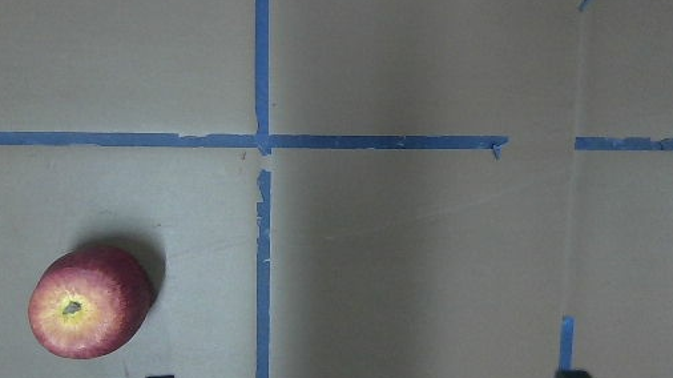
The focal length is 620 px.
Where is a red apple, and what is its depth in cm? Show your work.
Location: (92, 298)
Edges: (51, 264), (127, 340)
Size in the image = sqrt((127 - 51)^2 + (340 - 264)^2) = 107 px
Actual size: about 7.3 cm
Depth = focal length * actual size / size in the image = 620 * 7.3 / 107 = 42.3 cm
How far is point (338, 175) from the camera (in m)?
0.465
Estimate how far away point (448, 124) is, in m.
0.463
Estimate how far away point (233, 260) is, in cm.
47.0
